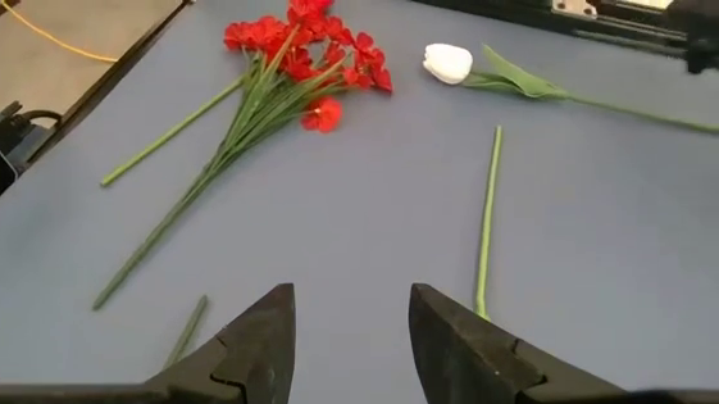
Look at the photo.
After rotating this photo by 360 degrees, is the red spray @ x=306, y=53 to the right or left of the single green stem @ x=487, y=218?
left
Would turning the camera to the right make the single green stem @ x=487, y=218 drift toward the edge of the frame?
no
